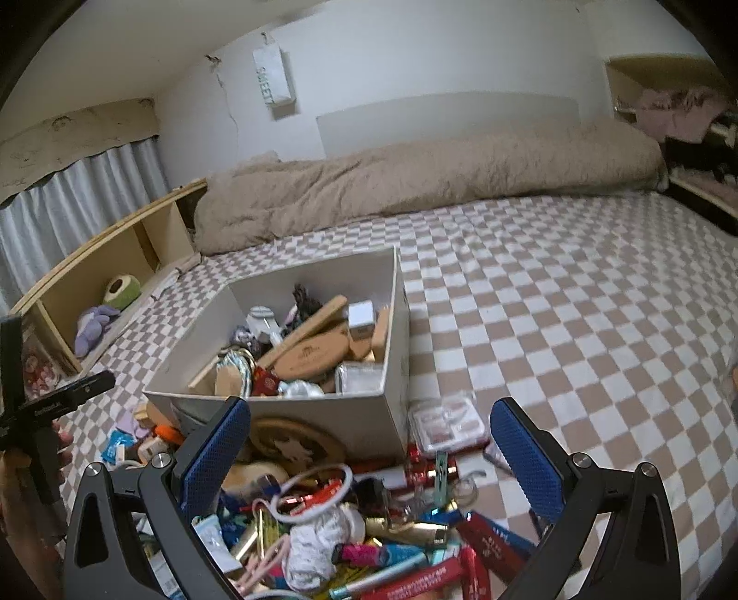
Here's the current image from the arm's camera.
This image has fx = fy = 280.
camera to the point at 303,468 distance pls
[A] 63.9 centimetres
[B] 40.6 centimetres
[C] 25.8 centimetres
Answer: C
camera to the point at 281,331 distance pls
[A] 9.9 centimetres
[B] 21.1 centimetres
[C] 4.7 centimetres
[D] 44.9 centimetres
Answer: D
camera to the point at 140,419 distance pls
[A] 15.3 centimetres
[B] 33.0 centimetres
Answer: B
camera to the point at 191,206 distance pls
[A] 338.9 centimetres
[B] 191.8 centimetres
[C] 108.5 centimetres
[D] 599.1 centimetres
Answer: C
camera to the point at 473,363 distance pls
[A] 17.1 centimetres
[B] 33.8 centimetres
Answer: B
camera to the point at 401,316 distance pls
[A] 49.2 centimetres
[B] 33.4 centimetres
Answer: B
